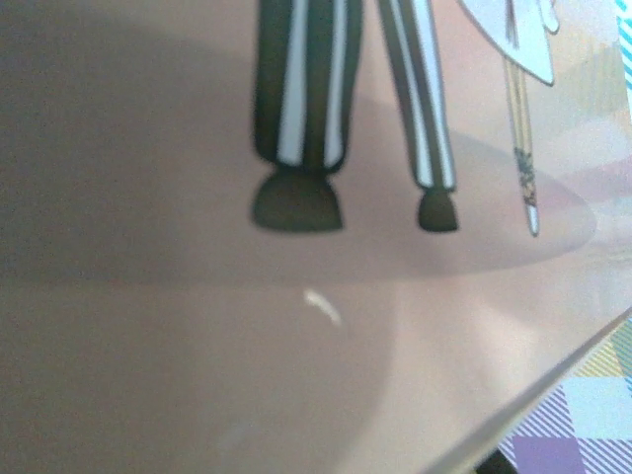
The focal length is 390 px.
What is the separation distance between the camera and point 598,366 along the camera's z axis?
0.604 metres

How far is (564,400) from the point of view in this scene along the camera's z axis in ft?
1.945

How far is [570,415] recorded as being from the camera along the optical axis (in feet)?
1.906

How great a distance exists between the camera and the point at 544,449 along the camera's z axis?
0.567m

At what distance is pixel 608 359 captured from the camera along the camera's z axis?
60.6cm

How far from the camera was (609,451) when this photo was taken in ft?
1.793

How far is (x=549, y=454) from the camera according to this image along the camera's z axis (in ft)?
1.845
